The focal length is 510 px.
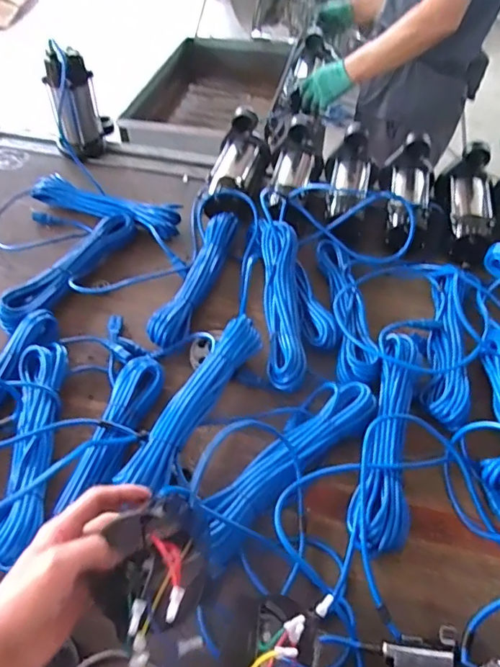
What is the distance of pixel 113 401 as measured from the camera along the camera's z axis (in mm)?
777

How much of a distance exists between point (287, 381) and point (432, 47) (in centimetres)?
99.2

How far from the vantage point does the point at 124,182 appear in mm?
1313

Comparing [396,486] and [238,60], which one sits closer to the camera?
[396,486]

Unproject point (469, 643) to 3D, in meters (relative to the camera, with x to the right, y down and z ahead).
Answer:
(0.261, 0.369, 0.608)

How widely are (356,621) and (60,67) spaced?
1212 mm

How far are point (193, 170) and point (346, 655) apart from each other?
1.094 m

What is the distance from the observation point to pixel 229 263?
41.28 inches

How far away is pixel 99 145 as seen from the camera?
1325mm

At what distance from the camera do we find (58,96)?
3.769 ft

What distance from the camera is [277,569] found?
0.650 metres

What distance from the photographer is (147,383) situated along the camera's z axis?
2.614 ft

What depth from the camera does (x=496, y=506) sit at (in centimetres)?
71.7

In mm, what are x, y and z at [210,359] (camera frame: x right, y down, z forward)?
(-62, 40, 809)

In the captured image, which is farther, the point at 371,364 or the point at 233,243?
the point at 233,243

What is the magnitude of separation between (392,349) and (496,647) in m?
0.428

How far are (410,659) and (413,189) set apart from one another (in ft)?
3.048

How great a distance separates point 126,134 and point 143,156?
0.206m

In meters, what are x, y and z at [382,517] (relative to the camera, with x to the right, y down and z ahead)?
(0.173, 0.240, 0.666)

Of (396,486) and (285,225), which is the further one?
(285,225)

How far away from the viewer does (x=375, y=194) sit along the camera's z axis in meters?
1.047

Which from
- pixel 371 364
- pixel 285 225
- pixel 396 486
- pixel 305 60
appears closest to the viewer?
pixel 396 486

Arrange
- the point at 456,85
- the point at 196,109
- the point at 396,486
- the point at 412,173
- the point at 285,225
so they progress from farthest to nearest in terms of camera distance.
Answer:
the point at 196,109 > the point at 456,85 > the point at 412,173 > the point at 285,225 > the point at 396,486
